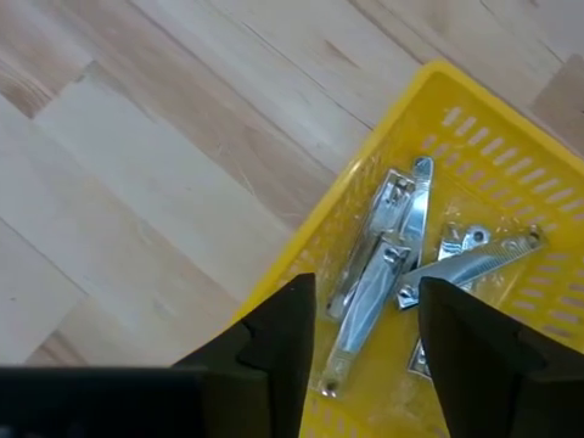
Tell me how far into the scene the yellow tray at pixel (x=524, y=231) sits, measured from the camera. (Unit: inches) Estimated at 7.1 in.
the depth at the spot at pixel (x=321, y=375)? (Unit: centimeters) Its depth is about 18.7 cm.
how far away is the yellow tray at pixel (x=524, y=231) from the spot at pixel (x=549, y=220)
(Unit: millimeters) Just about 16 mm.
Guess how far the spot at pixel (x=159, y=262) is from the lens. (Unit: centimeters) Close to 19.9 cm.
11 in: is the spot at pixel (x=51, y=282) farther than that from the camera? no
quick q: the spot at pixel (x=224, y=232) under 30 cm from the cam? yes
